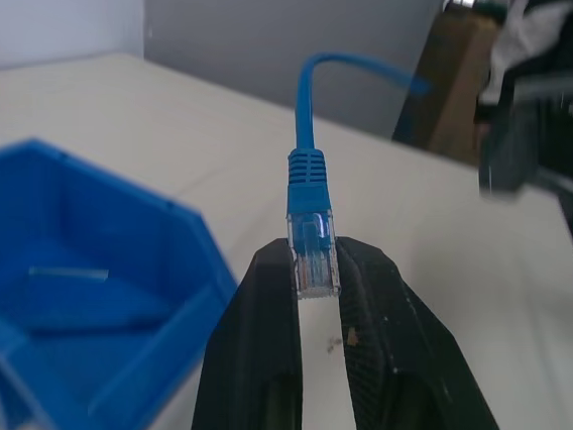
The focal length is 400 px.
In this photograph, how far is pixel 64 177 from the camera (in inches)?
10.84

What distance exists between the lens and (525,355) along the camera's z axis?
32.9cm

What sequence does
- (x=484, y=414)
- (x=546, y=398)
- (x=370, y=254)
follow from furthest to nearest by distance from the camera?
(x=546, y=398), (x=370, y=254), (x=484, y=414)

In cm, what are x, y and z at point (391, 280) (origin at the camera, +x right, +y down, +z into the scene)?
(2.0, 1.2, 7.5)

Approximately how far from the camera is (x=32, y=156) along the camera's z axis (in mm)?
278

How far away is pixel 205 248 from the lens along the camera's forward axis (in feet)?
0.783

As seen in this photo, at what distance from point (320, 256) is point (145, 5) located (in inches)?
37.72

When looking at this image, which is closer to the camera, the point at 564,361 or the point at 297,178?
the point at 297,178

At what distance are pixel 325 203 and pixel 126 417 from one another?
6.25 inches

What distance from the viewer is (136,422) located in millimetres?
196

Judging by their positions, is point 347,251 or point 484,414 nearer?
point 484,414

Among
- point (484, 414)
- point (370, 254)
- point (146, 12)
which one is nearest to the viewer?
point (484, 414)

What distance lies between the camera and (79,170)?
0.266 metres

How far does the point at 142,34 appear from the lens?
89.1 centimetres

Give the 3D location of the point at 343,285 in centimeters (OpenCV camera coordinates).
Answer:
(1.2, 1.5, 8.7)

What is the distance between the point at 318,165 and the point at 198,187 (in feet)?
1.144

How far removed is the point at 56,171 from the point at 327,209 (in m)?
0.248

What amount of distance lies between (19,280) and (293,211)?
0.890ft

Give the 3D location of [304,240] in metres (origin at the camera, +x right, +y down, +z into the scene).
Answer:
(0.004, 0.006, 0.095)

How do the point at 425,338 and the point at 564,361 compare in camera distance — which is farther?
the point at 564,361

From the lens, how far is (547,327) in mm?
364

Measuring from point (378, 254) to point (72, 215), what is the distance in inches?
10.59

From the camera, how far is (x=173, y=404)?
0.228 metres
